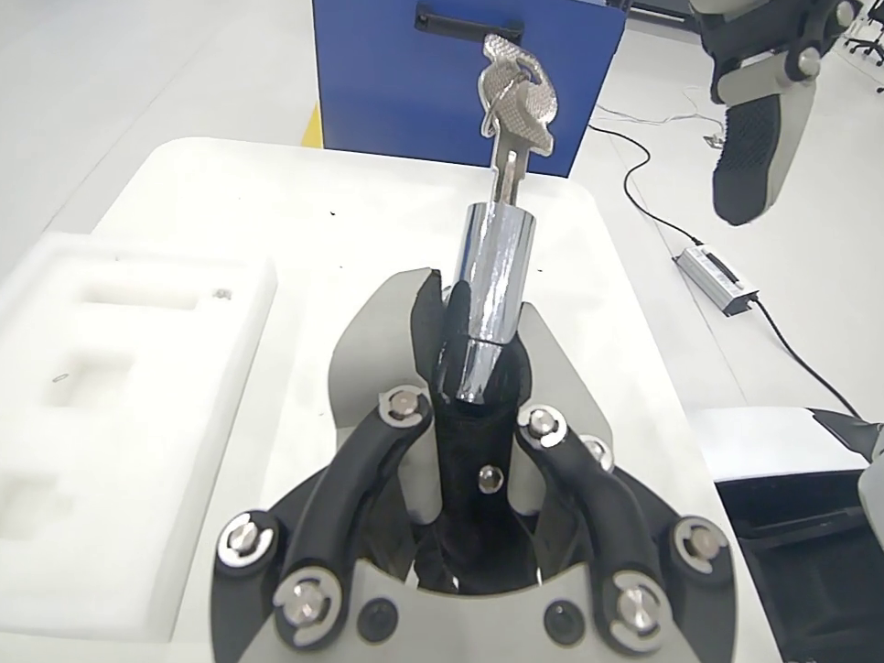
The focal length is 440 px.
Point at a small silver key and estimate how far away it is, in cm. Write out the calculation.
Location: (518, 98)
Edges: (483, 120), (555, 115)
Apparent size = √((555 − 483)² + (120 − 115)²) = 72 px
Actual size ≈ 2.1 cm
Depth = focal length × actual size ÷ apparent size = 440 × 2.1 ÷ 72 = 12.8 cm
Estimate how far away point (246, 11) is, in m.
2.406
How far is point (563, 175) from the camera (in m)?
0.738
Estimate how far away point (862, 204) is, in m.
2.219
